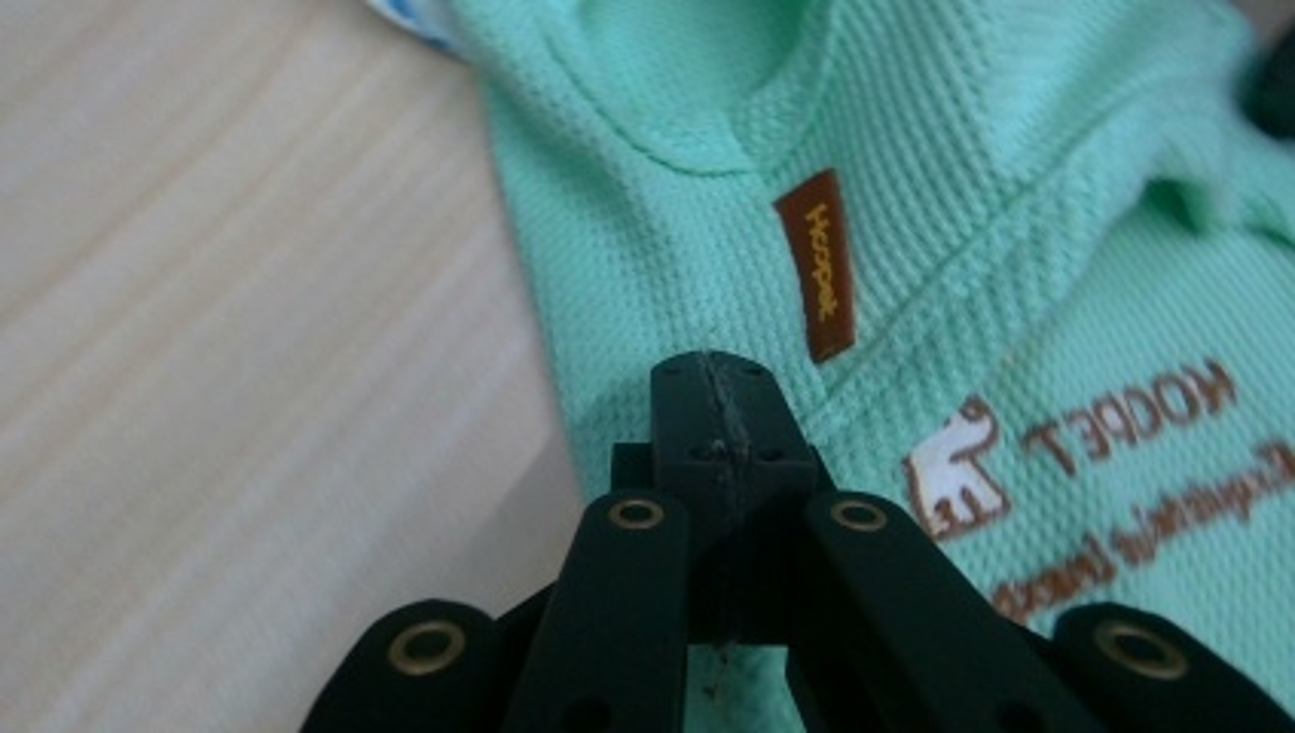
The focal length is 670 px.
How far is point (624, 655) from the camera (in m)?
0.052
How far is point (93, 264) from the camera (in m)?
0.120
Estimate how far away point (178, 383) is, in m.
0.114
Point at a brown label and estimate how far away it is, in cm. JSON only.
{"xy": [810, 209], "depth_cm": 10.6}
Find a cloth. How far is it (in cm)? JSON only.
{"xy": [1055, 401], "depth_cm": 11.9}
